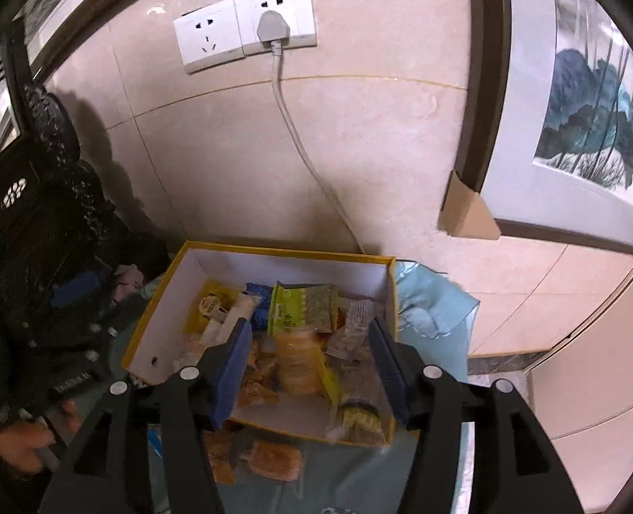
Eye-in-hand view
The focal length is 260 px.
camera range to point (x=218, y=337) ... 0.326 m
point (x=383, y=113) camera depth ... 0.262 m
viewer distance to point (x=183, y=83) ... 0.249 m
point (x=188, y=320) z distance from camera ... 0.381 m
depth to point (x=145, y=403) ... 0.060 m
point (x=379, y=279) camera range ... 0.353 m
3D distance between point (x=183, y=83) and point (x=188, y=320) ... 0.364 m
